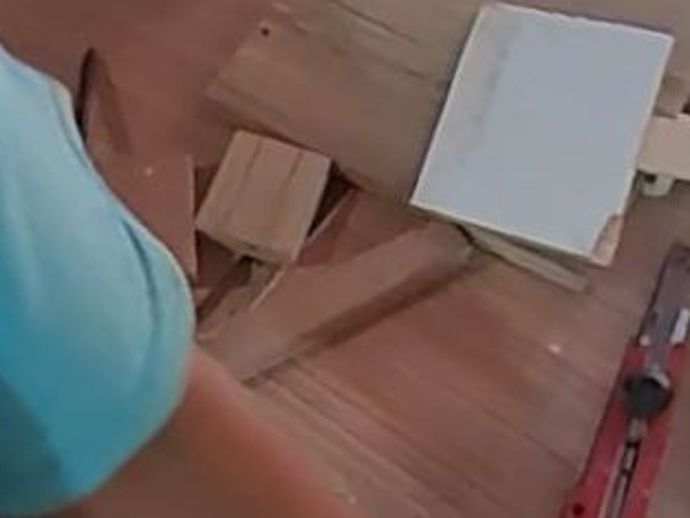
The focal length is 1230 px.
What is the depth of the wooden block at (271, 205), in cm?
62.9
